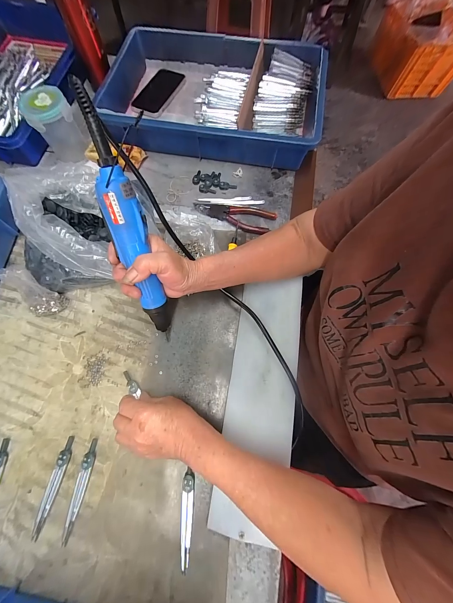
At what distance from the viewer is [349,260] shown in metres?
0.26

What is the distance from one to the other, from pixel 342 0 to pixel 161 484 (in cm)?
197.1

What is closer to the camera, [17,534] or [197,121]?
[17,534]

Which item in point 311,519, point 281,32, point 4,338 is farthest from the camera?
point 281,32

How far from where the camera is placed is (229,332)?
1.244 feet

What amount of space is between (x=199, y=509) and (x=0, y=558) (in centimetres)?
24.2

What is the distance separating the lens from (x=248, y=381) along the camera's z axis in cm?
35.2

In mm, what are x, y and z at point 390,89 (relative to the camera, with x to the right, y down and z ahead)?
(816, -1067, 1168)

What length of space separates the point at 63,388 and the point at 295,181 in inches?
20.55

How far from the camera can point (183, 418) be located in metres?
0.29

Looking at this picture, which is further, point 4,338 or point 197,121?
point 197,121

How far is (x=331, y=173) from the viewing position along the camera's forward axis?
1168 mm

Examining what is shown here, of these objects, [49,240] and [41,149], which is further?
[41,149]

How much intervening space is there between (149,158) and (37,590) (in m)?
0.66

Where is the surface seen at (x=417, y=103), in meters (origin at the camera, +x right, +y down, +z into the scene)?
(0.972, -1.021, 1.211)

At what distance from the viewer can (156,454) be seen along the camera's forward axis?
289 mm

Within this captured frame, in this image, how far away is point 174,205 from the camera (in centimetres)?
44.3

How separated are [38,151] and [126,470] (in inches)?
22.60

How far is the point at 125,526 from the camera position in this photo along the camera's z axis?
1.007 feet

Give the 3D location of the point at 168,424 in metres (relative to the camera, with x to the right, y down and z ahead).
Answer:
(-0.069, 0.142, 0.283)

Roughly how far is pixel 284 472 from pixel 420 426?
144mm

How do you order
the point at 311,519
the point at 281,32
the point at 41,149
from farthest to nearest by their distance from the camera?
1. the point at 281,32
2. the point at 41,149
3. the point at 311,519

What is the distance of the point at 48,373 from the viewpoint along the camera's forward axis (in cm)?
35.1
